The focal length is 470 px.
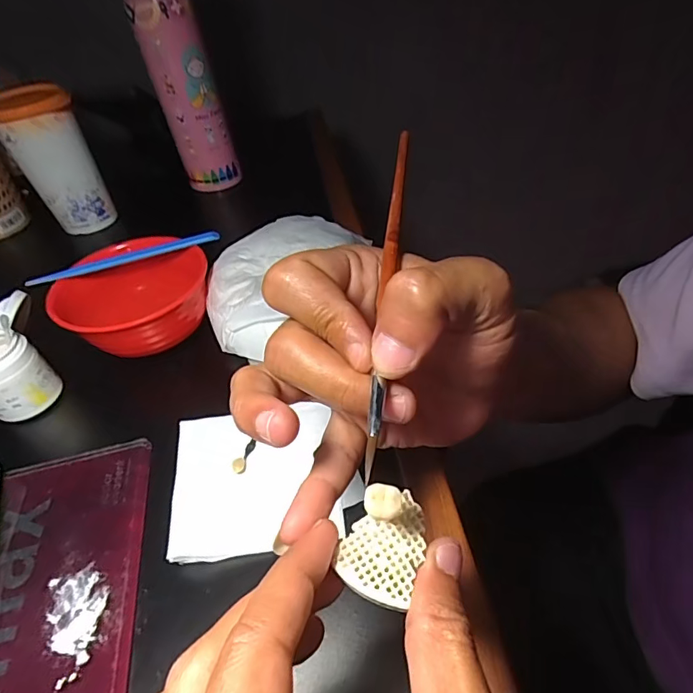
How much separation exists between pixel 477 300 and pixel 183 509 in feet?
0.69

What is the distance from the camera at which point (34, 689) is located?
0.21 meters

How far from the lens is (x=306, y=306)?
170 millimetres

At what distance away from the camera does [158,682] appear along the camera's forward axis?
216 mm

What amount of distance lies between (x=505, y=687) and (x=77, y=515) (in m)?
0.24

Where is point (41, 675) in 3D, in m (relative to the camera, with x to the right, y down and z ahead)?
(-0.135, 0.147, 0.217)

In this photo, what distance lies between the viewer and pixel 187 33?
0.48m

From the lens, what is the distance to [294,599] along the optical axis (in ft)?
0.41

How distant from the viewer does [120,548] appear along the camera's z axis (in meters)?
0.26

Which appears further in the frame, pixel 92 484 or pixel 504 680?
pixel 92 484

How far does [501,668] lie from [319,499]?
120 mm

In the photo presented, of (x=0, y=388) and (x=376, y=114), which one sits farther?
(x=376, y=114)

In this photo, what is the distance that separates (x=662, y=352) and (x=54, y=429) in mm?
437

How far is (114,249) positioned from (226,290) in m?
0.10

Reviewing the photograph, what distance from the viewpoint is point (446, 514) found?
25.0cm

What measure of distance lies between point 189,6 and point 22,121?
0.607 ft

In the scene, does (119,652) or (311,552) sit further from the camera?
(119,652)

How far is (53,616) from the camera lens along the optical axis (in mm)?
235

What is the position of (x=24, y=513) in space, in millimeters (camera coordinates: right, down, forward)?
(-184, 97, 286)

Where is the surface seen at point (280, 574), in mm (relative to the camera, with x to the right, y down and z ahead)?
(-18, 64, 131)

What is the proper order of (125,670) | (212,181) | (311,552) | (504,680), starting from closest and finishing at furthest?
(311,552), (504,680), (125,670), (212,181)

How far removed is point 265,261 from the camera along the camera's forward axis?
386mm

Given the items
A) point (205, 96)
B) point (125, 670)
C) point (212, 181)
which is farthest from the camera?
point (212, 181)
